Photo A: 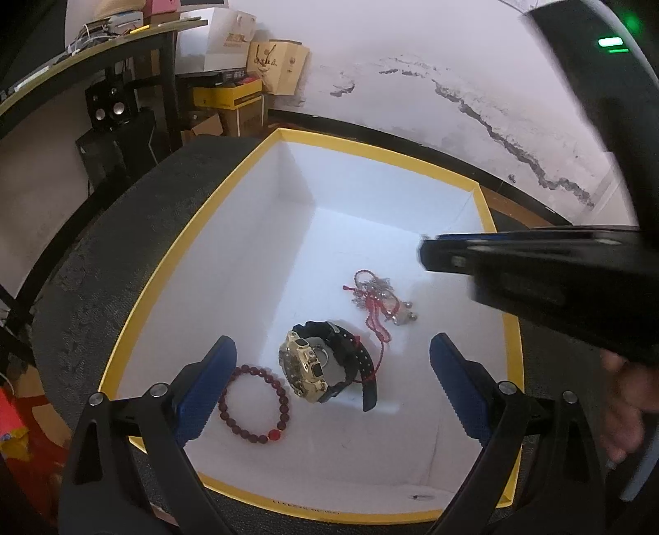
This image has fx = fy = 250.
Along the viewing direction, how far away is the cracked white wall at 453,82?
about 1.006 m
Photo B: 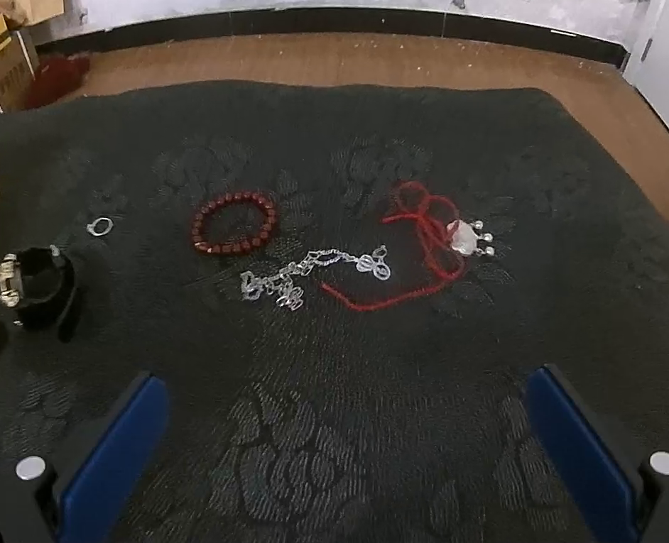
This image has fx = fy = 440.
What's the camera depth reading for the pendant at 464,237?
about 0.323 m
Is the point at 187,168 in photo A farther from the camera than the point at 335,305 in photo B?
yes
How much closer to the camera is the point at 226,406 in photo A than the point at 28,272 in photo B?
0.097 m
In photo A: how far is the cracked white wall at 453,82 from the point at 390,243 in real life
about 1.364 m
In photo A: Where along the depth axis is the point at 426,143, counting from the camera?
about 1.355 m
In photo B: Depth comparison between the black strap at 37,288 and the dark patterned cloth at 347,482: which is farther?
the black strap
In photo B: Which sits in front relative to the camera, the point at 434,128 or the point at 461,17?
the point at 434,128
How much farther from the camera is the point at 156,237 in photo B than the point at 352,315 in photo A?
0.078 m
